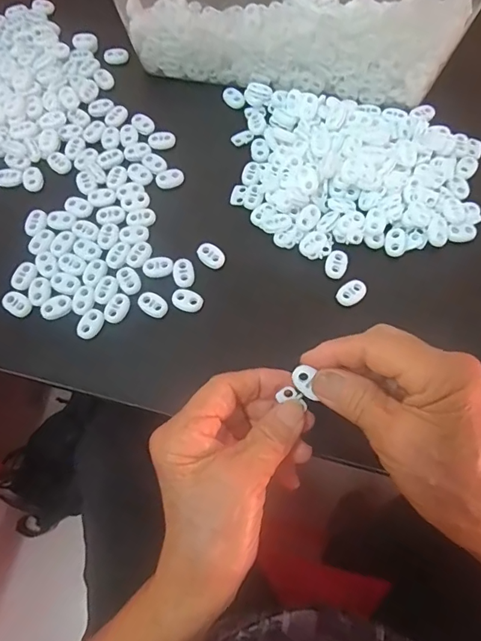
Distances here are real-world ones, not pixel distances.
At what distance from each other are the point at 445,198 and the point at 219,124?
0.644 ft

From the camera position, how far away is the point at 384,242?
1.115 feet

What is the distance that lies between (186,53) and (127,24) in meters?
0.05

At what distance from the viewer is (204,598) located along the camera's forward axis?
0.700 ft

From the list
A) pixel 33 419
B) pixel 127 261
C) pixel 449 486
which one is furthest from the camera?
pixel 33 419

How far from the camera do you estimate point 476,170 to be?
1.197 ft

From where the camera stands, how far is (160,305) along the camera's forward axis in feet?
1.05

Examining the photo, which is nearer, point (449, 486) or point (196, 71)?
point (449, 486)

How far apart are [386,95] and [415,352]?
273 mm

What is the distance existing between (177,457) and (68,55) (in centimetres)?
38.7

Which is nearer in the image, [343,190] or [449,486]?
[449,486]

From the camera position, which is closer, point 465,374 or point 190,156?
point 465,374

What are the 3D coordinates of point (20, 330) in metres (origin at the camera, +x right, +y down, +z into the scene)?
(-0.363, 0.016, 0.744)

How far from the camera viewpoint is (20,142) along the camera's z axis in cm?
37.4

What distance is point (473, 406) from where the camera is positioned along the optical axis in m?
0.20

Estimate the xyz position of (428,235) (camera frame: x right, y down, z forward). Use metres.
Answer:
(0.141, -0.064, 0.339)

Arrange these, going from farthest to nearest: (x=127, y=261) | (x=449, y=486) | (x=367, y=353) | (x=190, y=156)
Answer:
(x=190, y=156)
(x=127, y=261)
(x=367, y=353)
(x=449, y=486)

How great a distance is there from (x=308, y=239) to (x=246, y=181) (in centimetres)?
7.3

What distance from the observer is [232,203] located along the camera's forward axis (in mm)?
358

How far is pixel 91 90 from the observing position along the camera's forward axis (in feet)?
1.32

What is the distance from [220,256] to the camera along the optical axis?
337mm

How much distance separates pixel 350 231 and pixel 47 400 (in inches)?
37.65

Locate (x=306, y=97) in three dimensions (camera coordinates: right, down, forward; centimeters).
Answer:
(5.5, -18.5, 37.3)
